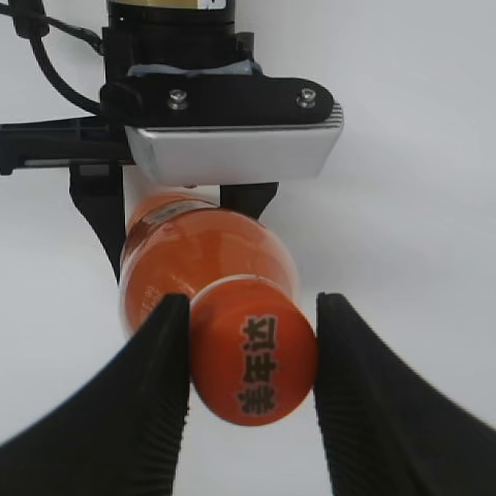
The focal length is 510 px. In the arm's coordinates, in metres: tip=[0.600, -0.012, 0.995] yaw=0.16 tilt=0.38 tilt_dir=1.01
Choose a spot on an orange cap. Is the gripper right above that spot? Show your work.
Orange cap: at (255, 352)
Where the gripper would land: (254, 335)
Gap right in the picture ~ -0.004 m
Gap up in the picture ~ 0.001 m
Picture right, in the arm's axes = (cos(yaw), sin(yaw)) = (cos(0.16), sin(0.16)) = (0.987, 0.159)
Picture up, in the arm's axes = (-sin(yaw), cos(yaw)) = (-0.159, 0.987)
Move = gap right * picture right + gap up * picture up = -0.004 * (0.987, 0.159) + 0.001 * (-0.159, 0.987) = (-0.004, 0.000) m
Goal = tip + move = (0.600, -0.012) + (-0.004, 0.000) = (0.596, -0.012) m
Length of the move = sqrt((-0.004)**2 + 0.000**2) = 0.004 m
Lined up (within 0.02 m)? 0.004 < 0.02, so yes
